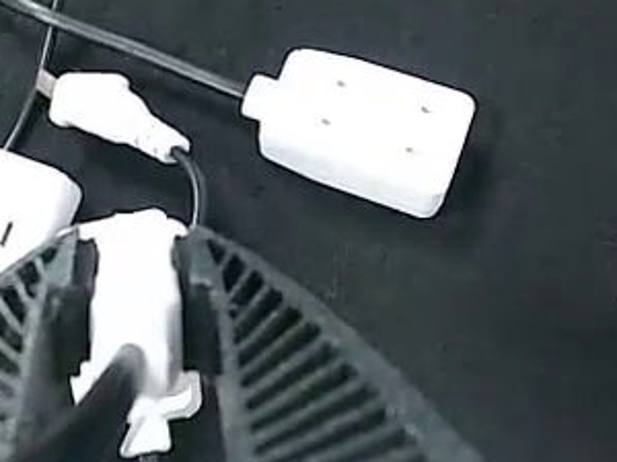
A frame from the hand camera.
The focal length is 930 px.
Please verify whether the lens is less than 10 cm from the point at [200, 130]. no
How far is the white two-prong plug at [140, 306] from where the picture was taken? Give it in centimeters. 12.4 cm
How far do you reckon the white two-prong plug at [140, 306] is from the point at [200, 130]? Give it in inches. 5.3 in
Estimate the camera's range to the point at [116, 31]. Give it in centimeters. 26.7 cm
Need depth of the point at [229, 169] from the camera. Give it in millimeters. 250 mm
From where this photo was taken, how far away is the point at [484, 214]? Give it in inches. 9.6 in
